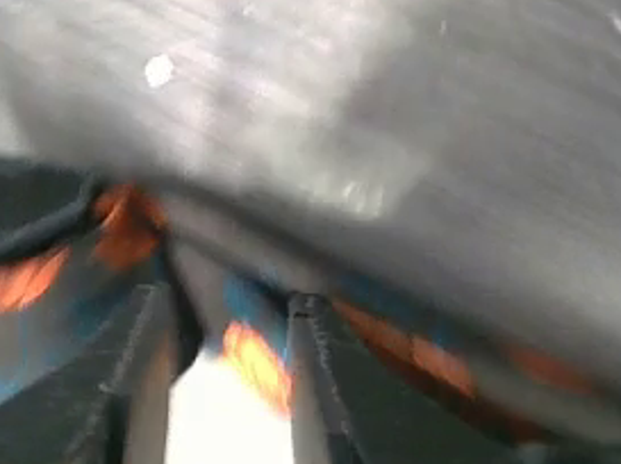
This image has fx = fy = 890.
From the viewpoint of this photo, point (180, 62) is 0.15 m away.
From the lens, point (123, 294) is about 0.17 m away.
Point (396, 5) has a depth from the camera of 0.12 m.
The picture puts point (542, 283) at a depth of 0.13 m.
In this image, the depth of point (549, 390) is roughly 0.14 m.
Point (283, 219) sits 0.16 m from the camera.
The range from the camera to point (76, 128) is 0.19 m.
